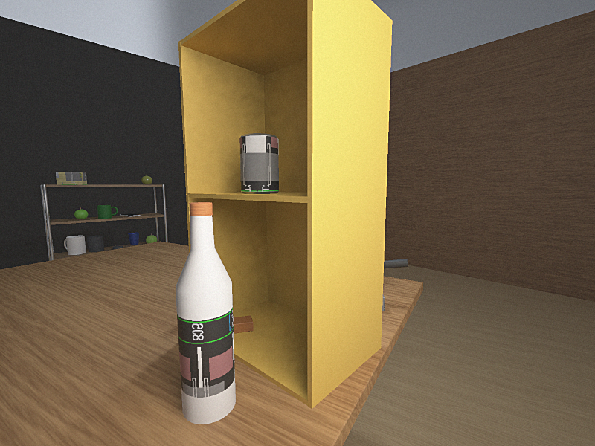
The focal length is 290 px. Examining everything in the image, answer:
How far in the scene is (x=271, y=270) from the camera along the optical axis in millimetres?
786

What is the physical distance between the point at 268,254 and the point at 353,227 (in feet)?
1.21

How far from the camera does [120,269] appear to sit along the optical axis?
3.760 ft

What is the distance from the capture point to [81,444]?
0.37m

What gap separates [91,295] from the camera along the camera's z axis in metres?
0.87

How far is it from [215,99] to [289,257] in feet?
1.33

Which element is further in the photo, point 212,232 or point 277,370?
point 277,370

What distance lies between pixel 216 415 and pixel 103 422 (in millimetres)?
157

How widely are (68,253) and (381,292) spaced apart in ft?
6.35

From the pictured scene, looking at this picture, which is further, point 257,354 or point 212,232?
point 257,354

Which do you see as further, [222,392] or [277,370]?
[277,370]

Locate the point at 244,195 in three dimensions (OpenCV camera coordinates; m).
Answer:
(-0.089, -0.045, 0.485)

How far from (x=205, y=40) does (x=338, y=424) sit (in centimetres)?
68.6

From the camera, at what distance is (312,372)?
41.7 centimetres

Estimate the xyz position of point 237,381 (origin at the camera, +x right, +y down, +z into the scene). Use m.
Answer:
(-0.100, 0.265, 0.485)

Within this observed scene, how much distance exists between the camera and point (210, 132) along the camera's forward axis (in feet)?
2.09

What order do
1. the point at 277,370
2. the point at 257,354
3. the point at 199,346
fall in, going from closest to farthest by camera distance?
the point at 199,346 → the point at 277,370 → the point at 257,354

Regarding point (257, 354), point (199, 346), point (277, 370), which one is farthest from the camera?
point (257, 354)

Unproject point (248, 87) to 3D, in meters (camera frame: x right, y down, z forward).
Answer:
(-0.119, -0.328, 0.702)

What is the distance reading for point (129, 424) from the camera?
39.8 cm

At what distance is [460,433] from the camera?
1227mm

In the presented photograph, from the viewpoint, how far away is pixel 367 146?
18.88 inches

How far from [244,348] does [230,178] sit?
0.38 meters
